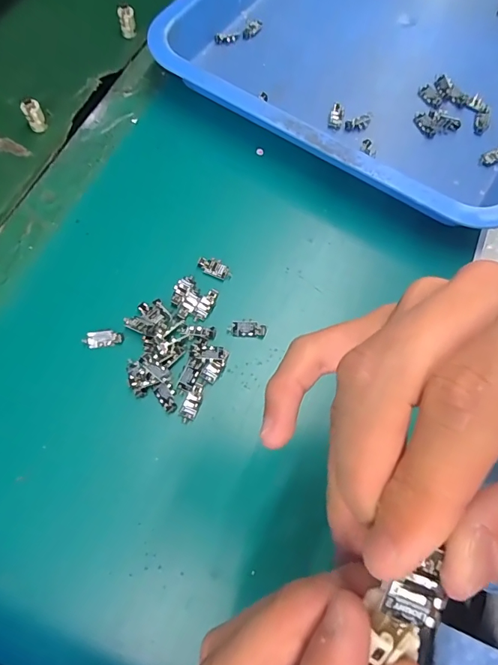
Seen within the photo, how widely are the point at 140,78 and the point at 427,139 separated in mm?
266

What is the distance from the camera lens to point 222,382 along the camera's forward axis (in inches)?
11.52

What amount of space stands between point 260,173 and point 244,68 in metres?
0.11

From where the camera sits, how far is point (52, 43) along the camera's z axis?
44.8 centimetres

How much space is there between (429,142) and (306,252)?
158 mm

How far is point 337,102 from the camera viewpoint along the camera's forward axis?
0.38m

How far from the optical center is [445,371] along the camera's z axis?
9.8cm

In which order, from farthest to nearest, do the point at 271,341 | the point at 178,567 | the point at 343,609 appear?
the point at 271,341 → the point at 178,567 → the point at 343,609

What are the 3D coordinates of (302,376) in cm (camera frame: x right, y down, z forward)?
(1.9, 1.5, 15.1)

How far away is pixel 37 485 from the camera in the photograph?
0.26m

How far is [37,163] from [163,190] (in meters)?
0.11

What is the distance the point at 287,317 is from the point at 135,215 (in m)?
0.14

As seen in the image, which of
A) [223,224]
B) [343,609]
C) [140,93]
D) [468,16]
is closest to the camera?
[343,609]

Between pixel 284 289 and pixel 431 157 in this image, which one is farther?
pixel 431 157

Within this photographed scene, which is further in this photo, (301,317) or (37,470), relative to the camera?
(301,317)

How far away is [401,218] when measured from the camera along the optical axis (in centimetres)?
34.1

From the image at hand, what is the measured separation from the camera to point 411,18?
428mm

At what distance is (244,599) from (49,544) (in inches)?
4.65

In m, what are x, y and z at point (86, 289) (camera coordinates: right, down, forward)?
(-0.119, -0.032, 0.315)

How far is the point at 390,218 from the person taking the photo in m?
0.34

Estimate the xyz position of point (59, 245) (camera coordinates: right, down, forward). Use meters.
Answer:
(-0.145, -0.067, 0.329)

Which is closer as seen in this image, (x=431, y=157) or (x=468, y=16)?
(x=431, y=157)

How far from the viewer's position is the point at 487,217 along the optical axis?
305mm
